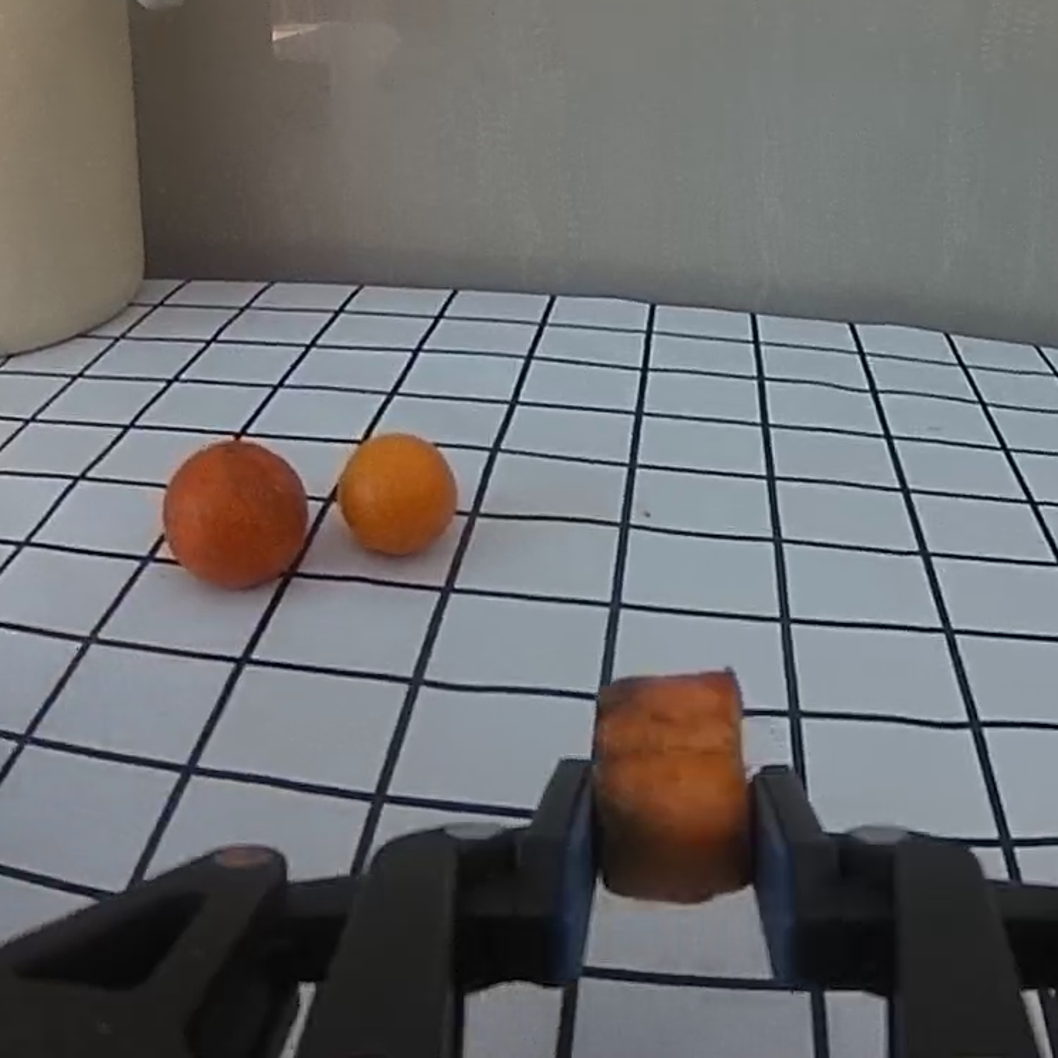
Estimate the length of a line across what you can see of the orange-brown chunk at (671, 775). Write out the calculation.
Actual size ≈ 3.1 cm
Edge pixels: (663, 676), (682, 903)
Size in pixels = √((682 − 663)² + (903 − 676)²) = 228 px
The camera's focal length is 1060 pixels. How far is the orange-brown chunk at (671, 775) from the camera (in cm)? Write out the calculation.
Depth = focal length × actual size ÷ size in pixels = 1060 × 3.1 ÷ 228 = 14.4 cm
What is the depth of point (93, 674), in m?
0.247
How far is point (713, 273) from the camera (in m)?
0.510
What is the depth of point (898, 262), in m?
0.503
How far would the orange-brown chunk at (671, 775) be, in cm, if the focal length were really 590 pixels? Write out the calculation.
Depth = focal length × actual size ÷ size in pixels = 590 × 3.1 ÷ 228 = 8.0 cm
